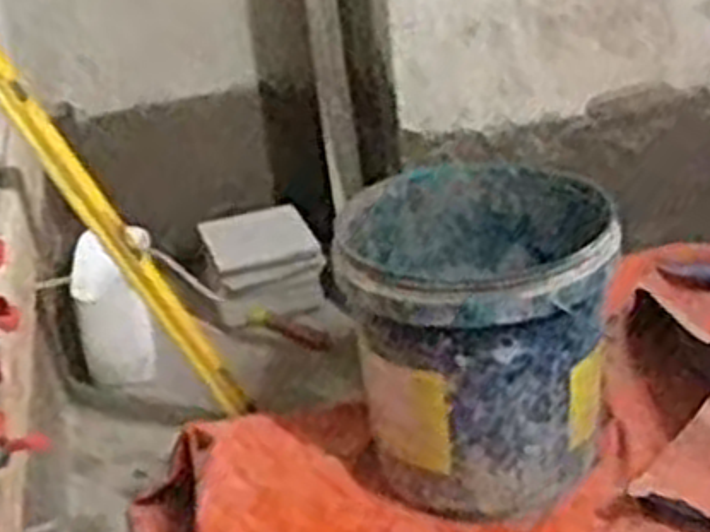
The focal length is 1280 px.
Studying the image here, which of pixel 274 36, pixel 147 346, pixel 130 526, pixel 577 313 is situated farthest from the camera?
pixel 274 36

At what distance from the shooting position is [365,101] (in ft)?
6.088

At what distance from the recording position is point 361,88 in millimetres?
1870

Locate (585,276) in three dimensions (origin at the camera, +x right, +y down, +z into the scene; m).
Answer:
(0.239, 0.011, 1.316)

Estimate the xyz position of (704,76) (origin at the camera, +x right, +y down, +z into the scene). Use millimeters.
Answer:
(493, -269, 1783)

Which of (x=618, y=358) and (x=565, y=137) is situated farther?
(x=565, y=137)

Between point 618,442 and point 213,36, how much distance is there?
89.2 cm

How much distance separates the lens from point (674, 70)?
1770mm

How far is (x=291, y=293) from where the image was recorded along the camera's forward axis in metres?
1.958

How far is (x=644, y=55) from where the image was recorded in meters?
1.753

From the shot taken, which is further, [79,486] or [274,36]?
[274,36]

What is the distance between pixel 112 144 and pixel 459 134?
55.9cm

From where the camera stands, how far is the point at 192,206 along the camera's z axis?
6.658 ft

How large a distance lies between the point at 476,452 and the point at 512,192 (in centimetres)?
32.0

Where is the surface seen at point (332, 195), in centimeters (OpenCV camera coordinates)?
(-3.3, -10.5, 192.5)

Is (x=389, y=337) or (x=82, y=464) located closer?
(x=389, y=337)

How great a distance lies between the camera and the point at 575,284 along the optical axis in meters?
1.316

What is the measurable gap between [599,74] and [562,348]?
1.801ft

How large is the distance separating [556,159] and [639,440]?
1.521ft

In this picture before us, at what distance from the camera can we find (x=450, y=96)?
1.721 meters

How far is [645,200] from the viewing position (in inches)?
72.08

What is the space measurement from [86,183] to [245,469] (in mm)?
364

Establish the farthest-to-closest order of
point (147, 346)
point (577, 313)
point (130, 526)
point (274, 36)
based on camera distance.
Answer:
point (274, 36) > point (147, 346) > point (130, 526) > point (577, 313)
